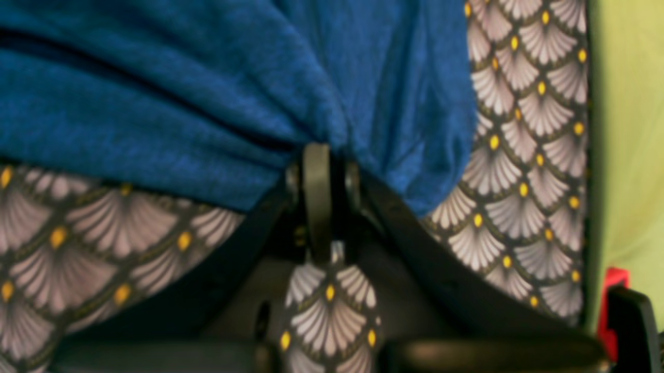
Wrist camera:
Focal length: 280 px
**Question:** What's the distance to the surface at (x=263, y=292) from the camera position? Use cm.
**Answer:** 6.9

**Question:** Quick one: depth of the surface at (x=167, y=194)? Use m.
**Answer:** 0.101

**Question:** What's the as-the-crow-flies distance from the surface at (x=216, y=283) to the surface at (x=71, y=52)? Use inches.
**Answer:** 3.6

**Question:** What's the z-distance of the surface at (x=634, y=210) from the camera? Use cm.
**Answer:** 17.0

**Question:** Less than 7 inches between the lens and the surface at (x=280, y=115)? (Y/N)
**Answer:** Y

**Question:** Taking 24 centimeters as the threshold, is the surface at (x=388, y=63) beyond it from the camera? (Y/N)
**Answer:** N

